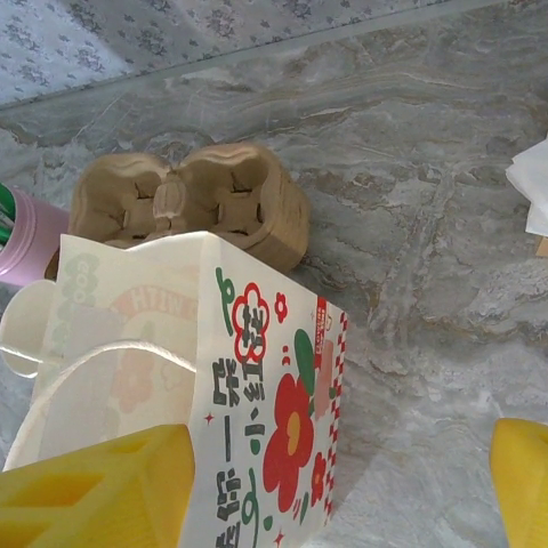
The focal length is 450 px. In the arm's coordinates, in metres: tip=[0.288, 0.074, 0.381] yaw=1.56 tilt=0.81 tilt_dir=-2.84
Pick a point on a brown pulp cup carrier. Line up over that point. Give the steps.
Brown pulp cup carrier: at (233, 191)
Where the gripper would land: (461, 421)
Gap right in the image ≈ -0.192 m
Gap up in the image ≈ 0.227 m
Image right, in the arm's axes = (cos(yaw), sin(yaw)) = (cos(1.56), sin(1.56)) = (0.011, 1.000)
Image up, in the arm's axes = (-sin(yaw), cos(yaw)) = (-1.000, 0.011)
Move = gap right × image right + gap up × image up = -0.192 × (0.011, 1.000) + 0.227 × (-1.000, 0.011) = (-0.229, -0.190) m
New position = tip + move = (0.288, 0.074) + (-0.229, -0.190) = (0.059, -0.116) m
Length of the move = √((-0.229)² + (-0.190)²) = 0.298 m
Lined up already (within 0.02 m)? 0.298 ≥ 0.02, so no
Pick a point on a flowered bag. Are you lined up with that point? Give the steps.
Flowered bag: at (258, 404)
Where the gripper would land: (461, 421)
Gap right in the image ≈ -0.106 m
Gap up in the image ≈ 0.015 m
Image right, in the arm's axes = (cos(yaw), sin(yaw)) = (cos(1.56), sin(1.56)) = (0.011, 1.000)
Image up, in the arm's axes = (-sin(yaw), cos(yaw)) = (-1.000, 0.011)
Move = gap right × image right + gap up × image up = -0.106 × (0.011, 1.000) + 0.015 × (-1.000, 0.011) = (-0.016, -0.106) m
New position = tip + move = (0.288, 0.074) + (-0.016, -0.106) = (0.272, -0.032) m
Length of the move = √((-0.016)² + (-0.106)²) = 0.107 m
Lined up (within 0.02 m)? 0.107 ≥ 0.02, so no
